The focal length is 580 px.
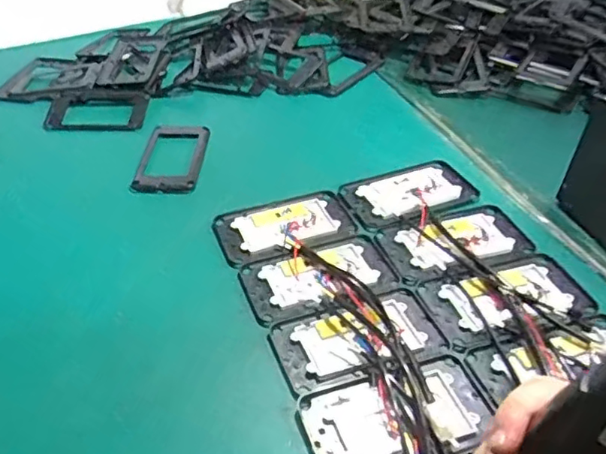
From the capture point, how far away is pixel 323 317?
586 mm

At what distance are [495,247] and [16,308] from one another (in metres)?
0.536

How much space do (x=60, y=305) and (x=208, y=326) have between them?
17.6 centimetres

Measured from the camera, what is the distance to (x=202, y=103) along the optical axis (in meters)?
0.946

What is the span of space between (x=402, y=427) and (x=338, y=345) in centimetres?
9.7

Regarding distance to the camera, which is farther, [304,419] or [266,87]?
[266,87]

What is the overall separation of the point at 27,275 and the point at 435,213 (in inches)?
19.24

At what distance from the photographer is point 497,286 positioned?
2.010 ft

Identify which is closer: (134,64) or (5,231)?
(5,231)

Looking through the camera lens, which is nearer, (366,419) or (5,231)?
(366,419)

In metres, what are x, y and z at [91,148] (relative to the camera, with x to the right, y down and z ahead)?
(-0.325, -0.122, 0.858)

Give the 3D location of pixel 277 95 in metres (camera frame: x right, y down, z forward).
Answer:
(-0.043, -0.214, 0.943)

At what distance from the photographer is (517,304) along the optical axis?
0.598 metres

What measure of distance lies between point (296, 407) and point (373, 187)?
0.328 m

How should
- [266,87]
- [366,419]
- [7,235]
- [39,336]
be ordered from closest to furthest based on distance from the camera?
[366,419] → [39,336] → [7,235] → [266,87]

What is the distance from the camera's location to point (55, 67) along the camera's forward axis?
1.022 m

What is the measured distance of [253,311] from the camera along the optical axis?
0.596m

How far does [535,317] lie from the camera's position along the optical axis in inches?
23.23

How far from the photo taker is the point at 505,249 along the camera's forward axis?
0.669 meters

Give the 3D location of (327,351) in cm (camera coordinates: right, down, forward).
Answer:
(2.2, 11.8, 55.3)

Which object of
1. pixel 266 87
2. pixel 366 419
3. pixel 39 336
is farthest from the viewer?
pixel 266 87

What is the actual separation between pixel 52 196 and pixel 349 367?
0.481 metres

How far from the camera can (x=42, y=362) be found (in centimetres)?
57.1
